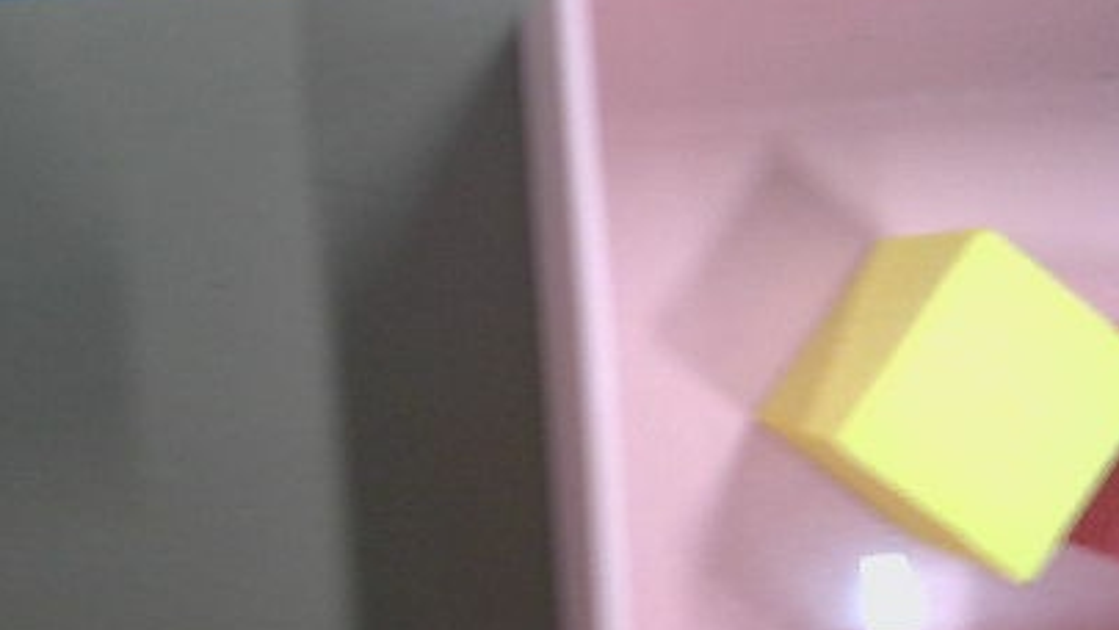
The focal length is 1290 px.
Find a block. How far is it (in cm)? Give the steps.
Location: (965, 393)
Endpoints: (839, 301), (1098, 485)
Size in pixels = sqrt((1098 - 839)^2 + (485 - 301)^2) = 318 px
Physical size: about 7.9 cm
Distance = focal length * physical size / size in pixels = 1290 * 7.9 / 318 = 32.0 cm
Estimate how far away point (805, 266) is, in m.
0.37
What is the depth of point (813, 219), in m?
0.37
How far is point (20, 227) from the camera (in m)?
0.34
